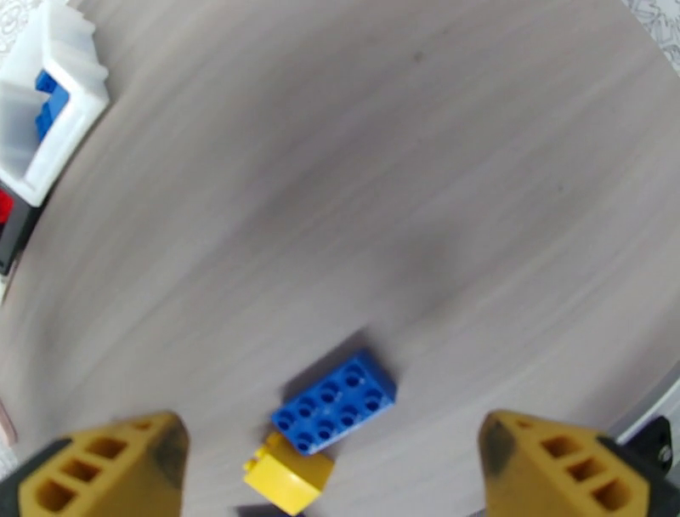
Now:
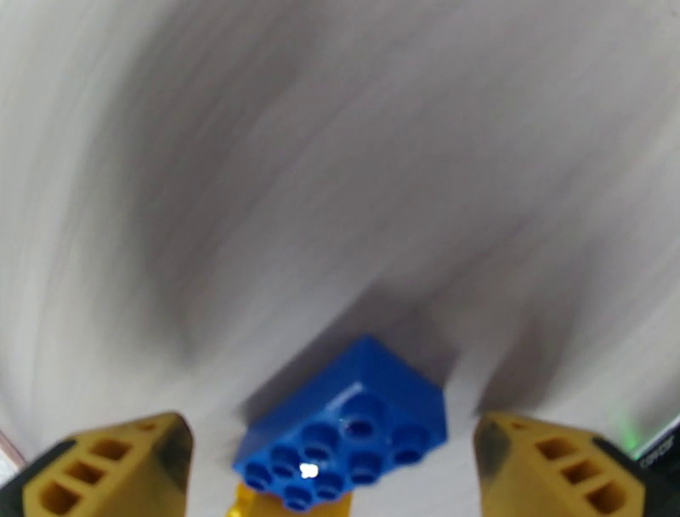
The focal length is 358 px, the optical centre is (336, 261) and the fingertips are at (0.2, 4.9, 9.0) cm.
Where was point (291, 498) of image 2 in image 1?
[301, 440]
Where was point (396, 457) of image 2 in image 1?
[366, 405]
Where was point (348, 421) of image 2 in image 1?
[346, 377]
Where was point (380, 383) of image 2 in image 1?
[365, 365]
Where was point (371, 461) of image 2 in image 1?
[353, 409]
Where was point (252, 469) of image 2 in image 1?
[283, 414]
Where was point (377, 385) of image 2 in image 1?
[363, 364]
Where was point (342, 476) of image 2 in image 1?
[335, 421]
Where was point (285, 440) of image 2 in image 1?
[310, 393]
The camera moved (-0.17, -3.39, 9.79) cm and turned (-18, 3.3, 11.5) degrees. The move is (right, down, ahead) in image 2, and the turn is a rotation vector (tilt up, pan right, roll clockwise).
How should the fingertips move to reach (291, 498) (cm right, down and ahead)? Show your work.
Same point in image 1: (301, 440)
Lens distortion: too large to triangulate
Estimated depth ≈ 9.1 cm
Right of the camera ≈ -1.4 cm
Down from the camera ≈ 7.4 cm
From the fingertips = (right, down, depth) − fingertips = (-1.4, 7.4, 9.1) − (0.2, 4.9, 9.0) = (-1.6, 2.5, 0.1) cm
Would the fingertips close on that exact spot? no
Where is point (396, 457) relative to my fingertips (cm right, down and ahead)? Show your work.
Same point in image 1: (366, 405)
Lens distortion: small
With the camera's turn undone = (366, 405) rotated by (18, -3.3, -11.5) degrees = (359, 280)
Shift in y = 280 − 457 = -177 px
Pixels from centre = 280 − 261 = 19 px
Depth = (focal length × move down − pixels from centre × move ahead) / shift = (358 × (-3.39) − 19 × 9.79) / (-177) = (-1213.62 − 186.01) / (-177) = -1399.63 / (-177) = 7.9 cm
Right of the camera ≈ 1.5 cm
Down from the camera ≈ 5.0 cm
From the fingertips = (right, down, depth) − fingertips = (1.5, 5.0, 7.9) − (0.2, 4.9, 9.0) = (1.3, 0.1, -1.1) cm
Would the fingertips close on that exact spot? yes
